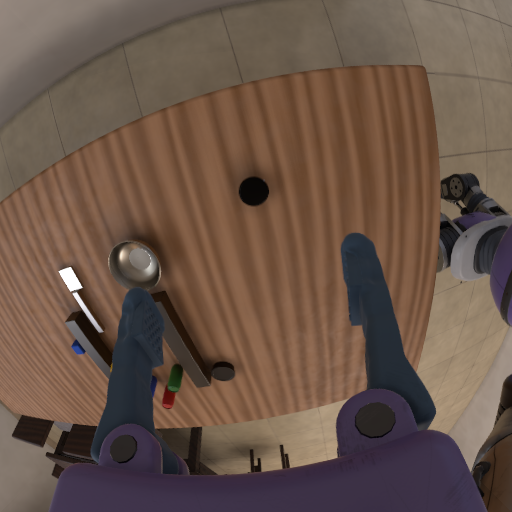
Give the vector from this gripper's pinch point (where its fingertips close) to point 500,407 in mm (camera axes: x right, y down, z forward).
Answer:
(240, 131, 5)

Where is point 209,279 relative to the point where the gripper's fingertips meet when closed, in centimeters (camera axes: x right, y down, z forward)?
(-10.6, 4.2, 48.3)

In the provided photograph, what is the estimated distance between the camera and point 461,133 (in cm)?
111.3

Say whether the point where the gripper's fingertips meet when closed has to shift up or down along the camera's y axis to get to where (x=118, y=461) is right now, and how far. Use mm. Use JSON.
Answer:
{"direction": "down", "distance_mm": 39}

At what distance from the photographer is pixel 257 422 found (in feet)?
7.157

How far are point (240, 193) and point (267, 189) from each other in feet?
0.174

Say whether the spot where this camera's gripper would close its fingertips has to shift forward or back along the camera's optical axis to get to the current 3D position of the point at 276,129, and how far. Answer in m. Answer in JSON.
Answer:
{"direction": "forward", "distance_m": 0.343}

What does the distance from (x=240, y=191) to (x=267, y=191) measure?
5.3 cm

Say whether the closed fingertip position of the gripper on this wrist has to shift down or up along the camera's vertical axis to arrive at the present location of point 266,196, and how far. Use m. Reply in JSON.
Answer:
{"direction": "up", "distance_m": 0.131}

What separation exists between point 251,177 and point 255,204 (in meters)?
0.054

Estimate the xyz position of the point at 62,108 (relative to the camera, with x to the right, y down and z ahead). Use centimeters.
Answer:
(-102.6, -78.2, 95.9)

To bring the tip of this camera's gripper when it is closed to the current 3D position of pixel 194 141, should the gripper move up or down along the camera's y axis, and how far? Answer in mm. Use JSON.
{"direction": "up", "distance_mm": 244}

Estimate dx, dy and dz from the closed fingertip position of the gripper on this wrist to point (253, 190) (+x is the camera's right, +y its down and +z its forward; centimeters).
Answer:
(0.1, -14.1, 36.1)

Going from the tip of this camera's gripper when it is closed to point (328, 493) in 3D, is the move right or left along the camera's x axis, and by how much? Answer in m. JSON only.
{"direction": "right", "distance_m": 0.017}

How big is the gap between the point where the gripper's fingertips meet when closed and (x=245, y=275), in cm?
48.5

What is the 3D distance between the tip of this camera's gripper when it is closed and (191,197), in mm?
438

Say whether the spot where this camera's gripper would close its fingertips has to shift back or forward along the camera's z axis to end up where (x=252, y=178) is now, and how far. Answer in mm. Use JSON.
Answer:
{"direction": "forward", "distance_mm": 351}

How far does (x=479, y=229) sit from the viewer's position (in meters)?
0.627

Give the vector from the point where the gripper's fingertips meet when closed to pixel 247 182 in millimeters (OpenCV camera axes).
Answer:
(-11, -156, 353)

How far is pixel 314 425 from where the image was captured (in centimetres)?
229.6
